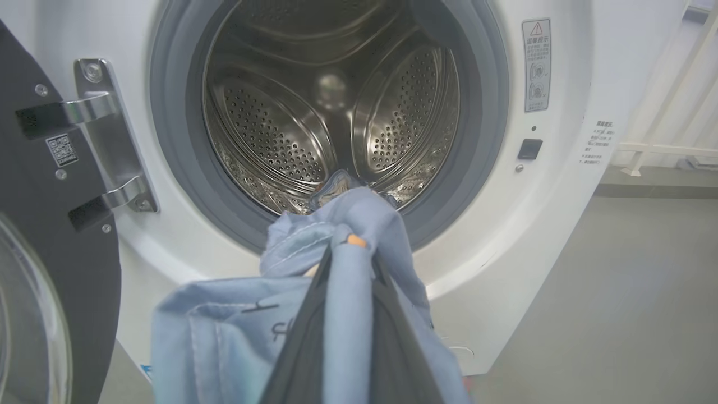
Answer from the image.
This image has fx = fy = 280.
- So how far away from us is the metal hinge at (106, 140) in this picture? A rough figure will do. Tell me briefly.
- The metal hinge at (106, 140) appears at a camera distance of 9 in.
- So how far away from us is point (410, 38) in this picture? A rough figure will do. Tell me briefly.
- Point (410, 38) appears at a camera distance of 20 in.
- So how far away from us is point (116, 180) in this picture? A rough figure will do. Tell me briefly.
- Point (116, 180) appears at a camera distance of 9 in.
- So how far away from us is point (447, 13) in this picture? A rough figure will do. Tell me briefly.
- Point (447, 13) appears at a camera distance of 9 in.
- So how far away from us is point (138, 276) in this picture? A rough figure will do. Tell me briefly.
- Point (138, 276) appears at a camera distance of 11 in.
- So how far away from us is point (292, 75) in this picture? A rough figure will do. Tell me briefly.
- Point (292, 75) appears at a camera distance of 21 in.
